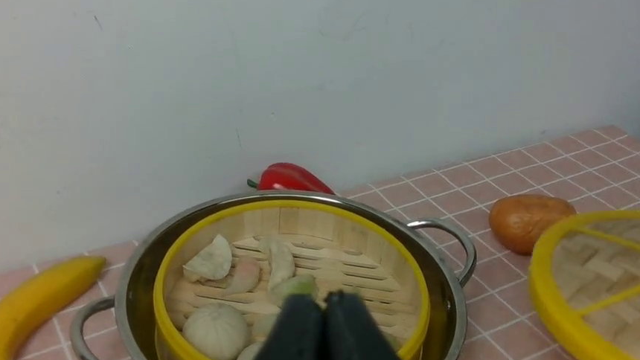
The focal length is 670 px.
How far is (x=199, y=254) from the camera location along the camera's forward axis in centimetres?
54.9

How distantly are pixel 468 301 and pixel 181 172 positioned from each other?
302 millimetres

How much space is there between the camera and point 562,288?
518mm

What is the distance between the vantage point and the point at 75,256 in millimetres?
646

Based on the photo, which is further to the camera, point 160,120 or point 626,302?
point 160,120

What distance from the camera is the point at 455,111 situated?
813 mm

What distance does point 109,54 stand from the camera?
55.8cm

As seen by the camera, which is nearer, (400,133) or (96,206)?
(96,206)

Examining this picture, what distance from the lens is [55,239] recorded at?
0.63 m

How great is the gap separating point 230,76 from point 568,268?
13.35 inches

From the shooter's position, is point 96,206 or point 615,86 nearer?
point 96,206

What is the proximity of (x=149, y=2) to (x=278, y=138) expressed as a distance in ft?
0.67

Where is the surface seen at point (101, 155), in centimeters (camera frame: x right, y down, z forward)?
(-19.7, -2.3, 60.5)

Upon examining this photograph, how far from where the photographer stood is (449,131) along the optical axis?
82.9 cm

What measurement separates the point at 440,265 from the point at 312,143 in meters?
0.22

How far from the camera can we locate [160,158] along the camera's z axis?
2.093ft

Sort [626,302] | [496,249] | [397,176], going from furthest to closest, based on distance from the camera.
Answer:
[397,176] → [496,249] → [626,302]

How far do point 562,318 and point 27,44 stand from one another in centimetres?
45.1

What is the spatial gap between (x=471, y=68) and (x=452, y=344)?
0.38 metres

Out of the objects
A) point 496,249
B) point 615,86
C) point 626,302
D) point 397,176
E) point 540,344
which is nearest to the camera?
point 626,302

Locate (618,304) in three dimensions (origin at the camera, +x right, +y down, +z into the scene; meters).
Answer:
(0.219, 0.092, 0.500)

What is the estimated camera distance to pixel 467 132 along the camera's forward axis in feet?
2.78

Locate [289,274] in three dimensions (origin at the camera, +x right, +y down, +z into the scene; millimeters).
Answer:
(-26, 79, 562)
